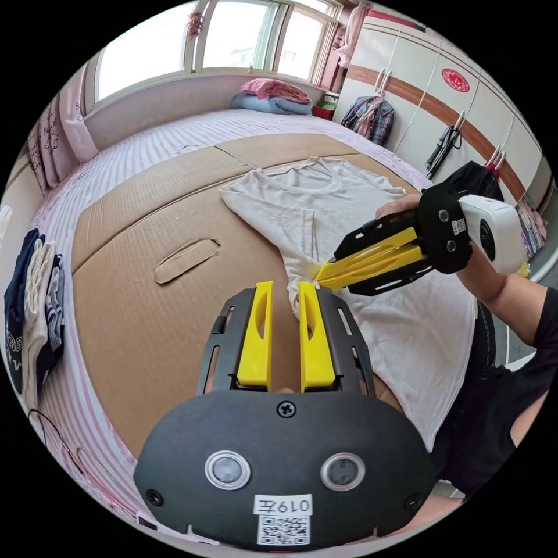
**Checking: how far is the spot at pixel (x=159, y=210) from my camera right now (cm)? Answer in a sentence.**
The camera is 30.5 cm from the spot at pixel (x=159, y=210).

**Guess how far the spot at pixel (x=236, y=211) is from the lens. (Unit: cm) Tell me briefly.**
Close to 32.3 cm.

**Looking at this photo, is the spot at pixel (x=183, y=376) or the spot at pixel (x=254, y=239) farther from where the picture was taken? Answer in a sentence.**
I'd go with the spot at pixel (x=254, y=239).

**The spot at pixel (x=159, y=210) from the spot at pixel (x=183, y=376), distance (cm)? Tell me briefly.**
Close to 36.3 cm.

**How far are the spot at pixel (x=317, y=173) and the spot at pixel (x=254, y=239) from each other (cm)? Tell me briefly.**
approx 35.4 cm

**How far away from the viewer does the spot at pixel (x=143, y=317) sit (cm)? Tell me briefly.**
20.1 cm from the camera.

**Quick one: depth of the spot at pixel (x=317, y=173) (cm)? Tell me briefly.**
Maybe 45.6 cm.

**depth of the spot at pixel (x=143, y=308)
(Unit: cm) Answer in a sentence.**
That's 20.7 cm.

